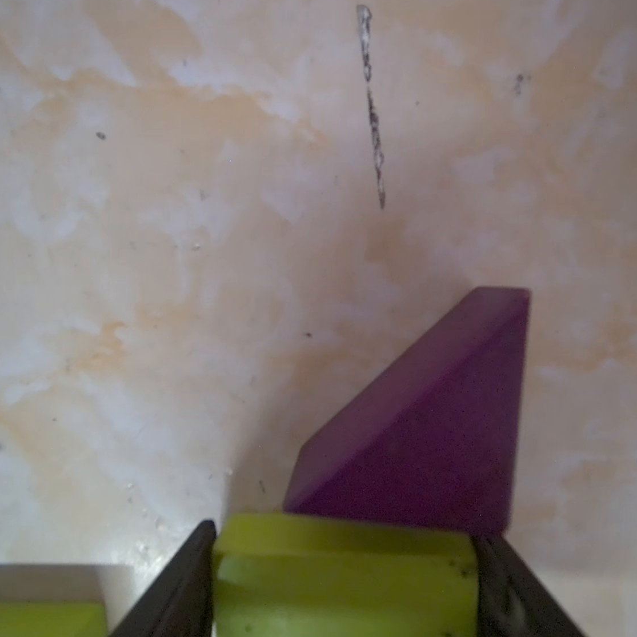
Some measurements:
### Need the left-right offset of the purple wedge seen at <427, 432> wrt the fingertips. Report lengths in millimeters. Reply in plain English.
The horizontal offset in the image from the tool tip to the purple wedge seen at <427, 432> is 17mm right.

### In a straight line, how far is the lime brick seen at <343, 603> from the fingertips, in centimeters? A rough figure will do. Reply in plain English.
The separation between the fingertips and the lime brick seen at <343, 603> measures 1cm.

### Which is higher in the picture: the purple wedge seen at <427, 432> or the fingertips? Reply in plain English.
In the picture, the purple wedge seen at <427, 432> appears higher than the fingertips.

